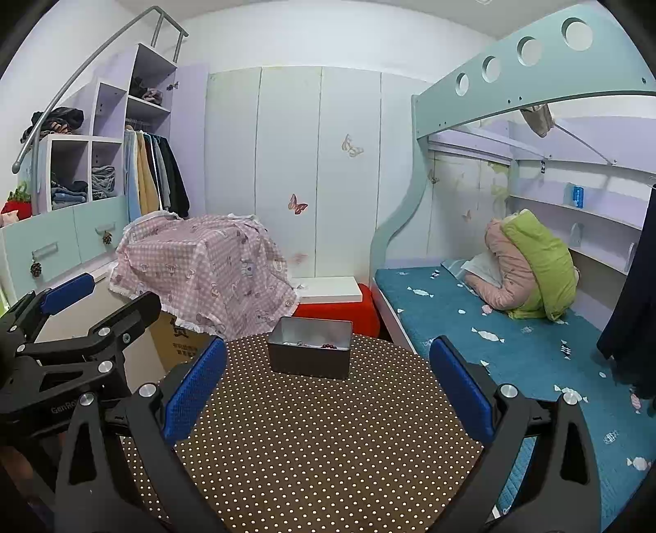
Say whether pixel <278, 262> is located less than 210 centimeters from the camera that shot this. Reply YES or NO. YES.
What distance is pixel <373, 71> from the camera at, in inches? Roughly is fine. Looks like 52 inches.
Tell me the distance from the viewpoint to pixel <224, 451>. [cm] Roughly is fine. 26 centimeters, roughly.
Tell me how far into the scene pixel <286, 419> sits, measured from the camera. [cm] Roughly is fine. Estimated at 33 centimeters.
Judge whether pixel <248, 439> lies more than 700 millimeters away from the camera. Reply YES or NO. NO.
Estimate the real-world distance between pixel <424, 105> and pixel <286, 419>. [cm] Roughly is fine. ~165 centimeters
